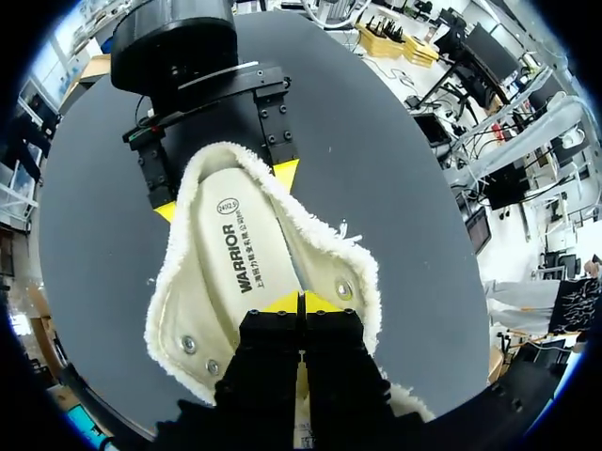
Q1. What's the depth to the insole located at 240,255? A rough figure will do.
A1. 14 centimetres.

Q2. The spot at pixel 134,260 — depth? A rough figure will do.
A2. 14 centimetres.

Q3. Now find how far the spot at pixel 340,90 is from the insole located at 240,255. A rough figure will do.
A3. 23 centimetres.

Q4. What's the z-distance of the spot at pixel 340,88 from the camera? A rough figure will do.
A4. 21 centimetres.

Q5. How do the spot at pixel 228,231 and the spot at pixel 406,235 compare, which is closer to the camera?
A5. The spot at pixel 228,231.

